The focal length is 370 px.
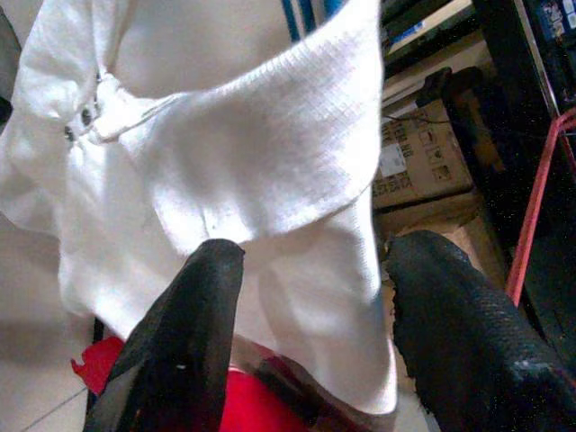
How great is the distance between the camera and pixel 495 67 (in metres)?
0.71

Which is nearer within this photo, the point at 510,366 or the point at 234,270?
the point at 510,366

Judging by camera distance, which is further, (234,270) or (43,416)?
(43,416)

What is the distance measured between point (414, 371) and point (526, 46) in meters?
0.80

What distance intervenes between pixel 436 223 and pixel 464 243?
0.281 feet

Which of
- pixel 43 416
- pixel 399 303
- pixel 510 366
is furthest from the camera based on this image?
pixel 43 416

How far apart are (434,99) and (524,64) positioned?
0.825 ft

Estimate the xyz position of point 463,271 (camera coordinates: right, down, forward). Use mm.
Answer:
(36, 12, 73)

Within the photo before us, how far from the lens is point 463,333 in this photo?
0.06 meters

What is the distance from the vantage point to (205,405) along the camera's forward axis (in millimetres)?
65

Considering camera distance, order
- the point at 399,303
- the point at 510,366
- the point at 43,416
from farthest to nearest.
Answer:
the point at 43,416
the point at 399,303
the point at 510,366

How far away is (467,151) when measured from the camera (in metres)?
0.96

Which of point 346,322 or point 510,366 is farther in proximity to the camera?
point 346,322

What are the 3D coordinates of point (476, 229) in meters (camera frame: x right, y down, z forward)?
(0.485, 0.041, 0.917)

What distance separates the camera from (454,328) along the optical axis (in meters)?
0.07

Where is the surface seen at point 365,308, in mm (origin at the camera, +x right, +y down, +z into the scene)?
(24, 28, 106)

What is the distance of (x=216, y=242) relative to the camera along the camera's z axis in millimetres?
95

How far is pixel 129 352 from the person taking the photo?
0.210 feet

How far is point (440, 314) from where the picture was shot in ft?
0.24

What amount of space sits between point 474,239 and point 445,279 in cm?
94.8

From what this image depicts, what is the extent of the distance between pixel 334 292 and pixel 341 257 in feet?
0.05
